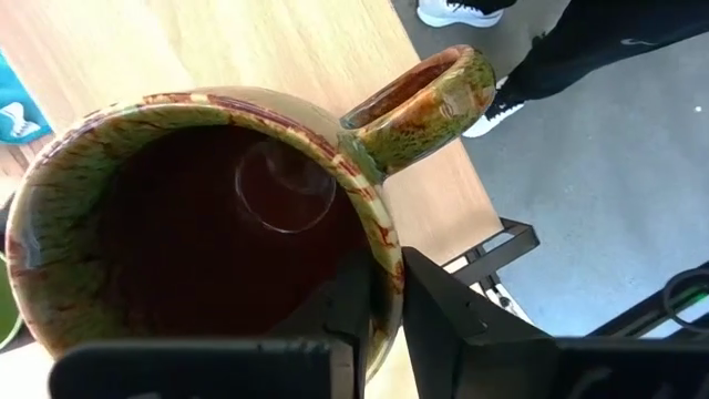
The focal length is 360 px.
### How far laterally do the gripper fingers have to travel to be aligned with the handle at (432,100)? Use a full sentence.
Laterally, the handle at (432,100) lies away from the gripper tips by 1 cm to the right.

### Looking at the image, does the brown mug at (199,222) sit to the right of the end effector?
no

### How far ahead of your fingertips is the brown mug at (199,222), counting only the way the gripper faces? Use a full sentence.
Only counting the approach direction, the brown mug at (199,222) is forward of the fingertip plane by 3 cm.

